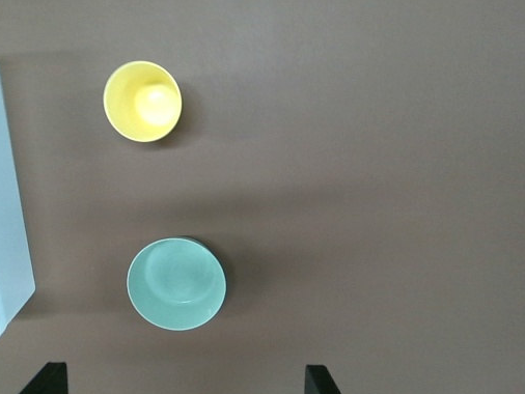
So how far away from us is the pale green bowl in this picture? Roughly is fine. 53 cm
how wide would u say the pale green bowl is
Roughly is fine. 12 cm
